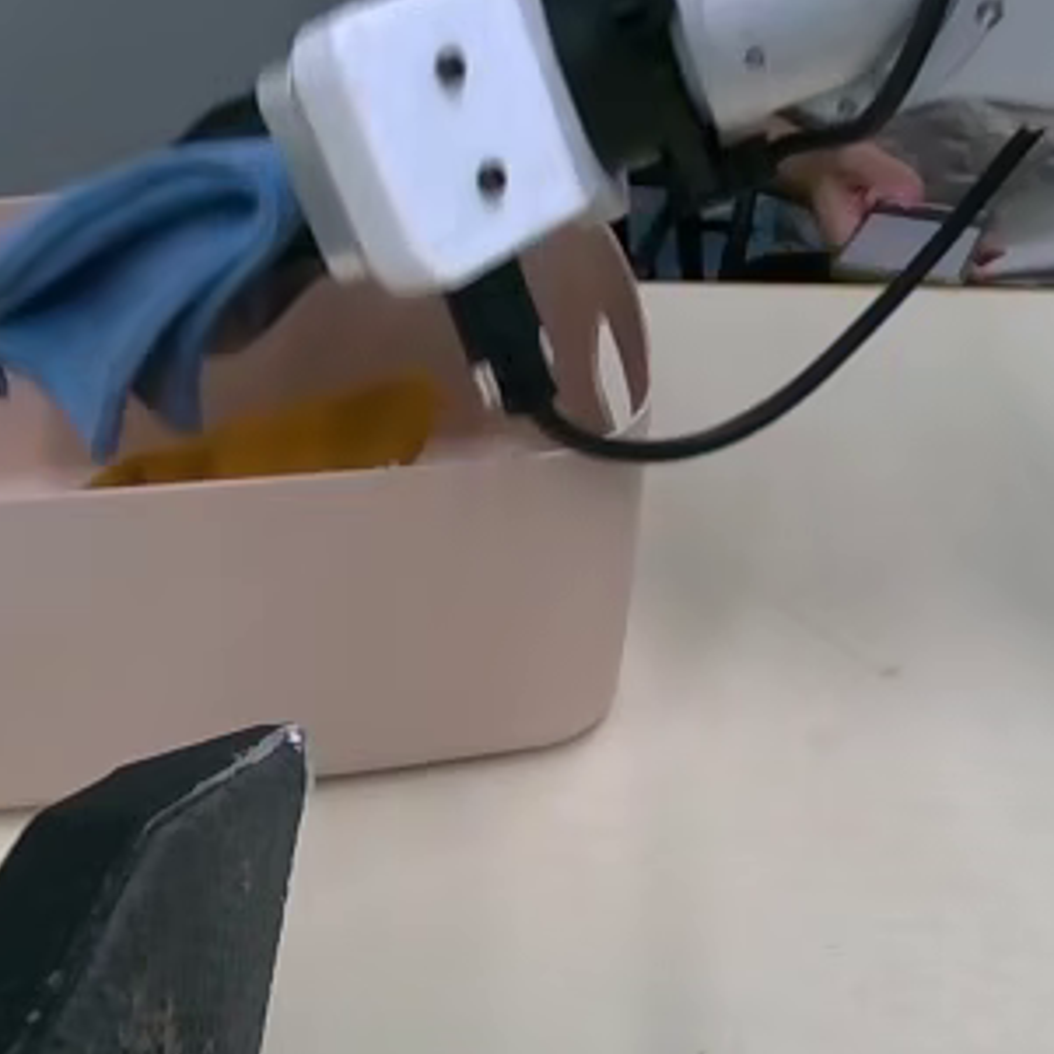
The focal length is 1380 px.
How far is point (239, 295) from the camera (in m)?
0.30
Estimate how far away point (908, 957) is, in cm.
31.9
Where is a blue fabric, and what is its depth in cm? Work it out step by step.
Location: (96, 302)
Edge pixels: (60, 405), (192, 146)
Size in pixels = √((192 - 60)² + (405 - 146)²) = 291 px
Real size ≈ 6.7 cm
Depth = focal length × real size / size in pixels = 1380 × 6.7 / 291 = 31.8 cm
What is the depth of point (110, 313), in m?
0.31
